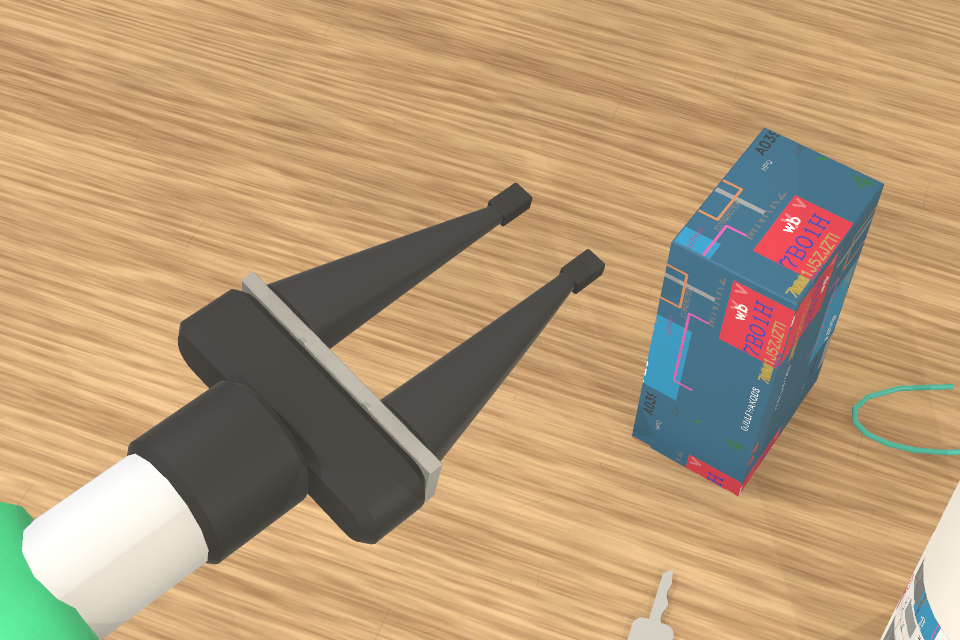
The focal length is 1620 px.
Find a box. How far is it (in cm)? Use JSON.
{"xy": [751, 307], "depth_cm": 72.2}
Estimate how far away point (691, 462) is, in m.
0.828
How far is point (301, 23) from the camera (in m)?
1.036
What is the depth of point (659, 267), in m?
0.920
